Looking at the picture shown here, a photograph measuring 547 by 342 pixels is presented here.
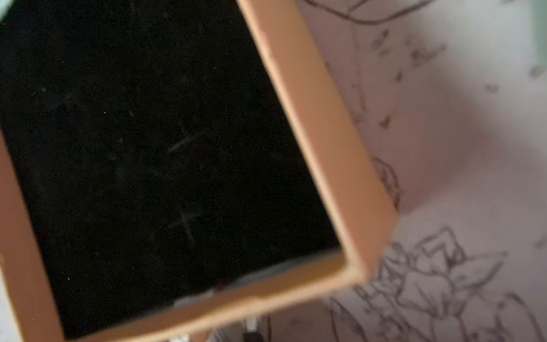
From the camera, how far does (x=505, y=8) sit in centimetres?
7.4

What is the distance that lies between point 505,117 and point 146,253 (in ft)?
0.250

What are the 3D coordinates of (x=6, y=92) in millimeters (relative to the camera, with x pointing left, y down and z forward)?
(75, -20, 96)

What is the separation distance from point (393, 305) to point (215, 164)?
0.046 metres

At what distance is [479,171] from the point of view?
0.079m

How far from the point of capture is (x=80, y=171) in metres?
0.092

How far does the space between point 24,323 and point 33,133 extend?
0.148 feet

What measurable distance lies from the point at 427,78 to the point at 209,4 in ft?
0.145

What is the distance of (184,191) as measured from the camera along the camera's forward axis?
84 millimetres

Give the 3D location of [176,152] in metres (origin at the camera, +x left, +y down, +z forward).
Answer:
(0.021, -0.004, 0.082)

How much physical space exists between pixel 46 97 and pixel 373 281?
88 mm

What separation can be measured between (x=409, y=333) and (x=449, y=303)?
0.033 feet

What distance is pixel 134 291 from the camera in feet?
0.299

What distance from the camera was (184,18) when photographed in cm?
7.6

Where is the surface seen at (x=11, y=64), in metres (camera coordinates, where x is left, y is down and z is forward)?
(0.072, -0.027, 0.093)

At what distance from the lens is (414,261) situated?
0.086 m

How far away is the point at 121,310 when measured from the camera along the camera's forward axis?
0.305 ft

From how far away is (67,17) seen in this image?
8.5 centimetres
